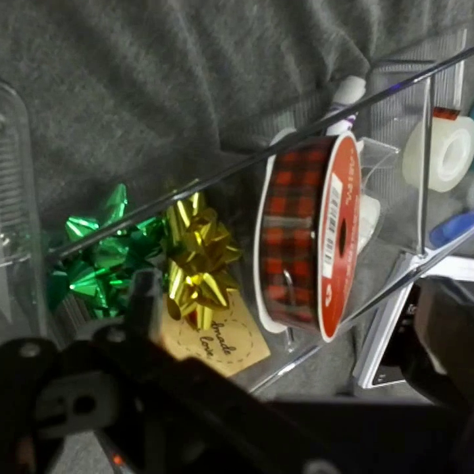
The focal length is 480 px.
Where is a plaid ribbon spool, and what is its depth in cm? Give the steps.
Location: (299, 199)
Edge pixels: (300, 327), (317, 137)
Apparent size = √((317 - 300)² + (327 - 137)²) = 191 px
Physical size ≈ 8.0 cm
Depth = focal length × physical size / apparent size = 480 × 8.0 / 191 = 20.1 cm
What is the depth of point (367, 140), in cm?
30.2
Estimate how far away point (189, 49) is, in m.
0.218
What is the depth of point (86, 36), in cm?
19.3
